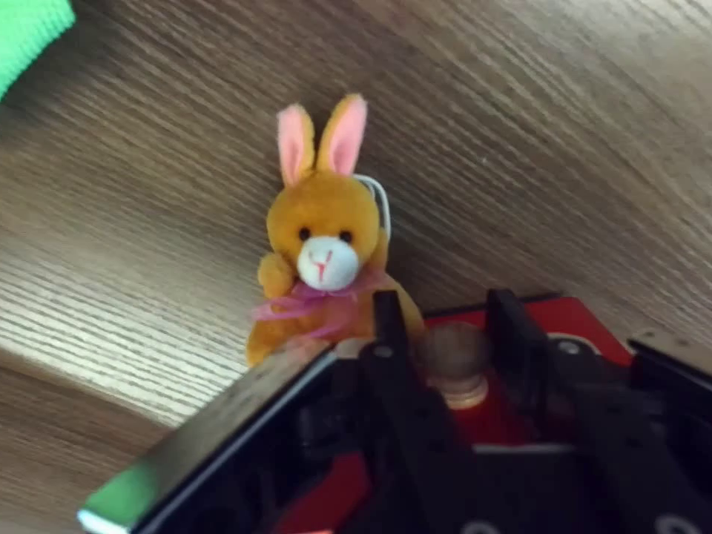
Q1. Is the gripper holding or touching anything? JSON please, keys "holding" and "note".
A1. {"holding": "unclear", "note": "a blurry round brownish knob-like thing sits between the dark fingers, but contact can't be confirmed"}

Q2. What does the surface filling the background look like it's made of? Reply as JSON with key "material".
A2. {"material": "wood or wood-look laminate"}

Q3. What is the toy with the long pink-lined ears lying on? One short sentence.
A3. It is lying on the brown wood-grain surface.

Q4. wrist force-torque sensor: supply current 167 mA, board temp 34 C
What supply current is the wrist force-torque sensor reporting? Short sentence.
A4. The wrist force-torque sensor reports a supply current of 167 mA.

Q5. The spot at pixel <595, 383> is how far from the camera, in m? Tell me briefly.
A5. About 0.108 metres.

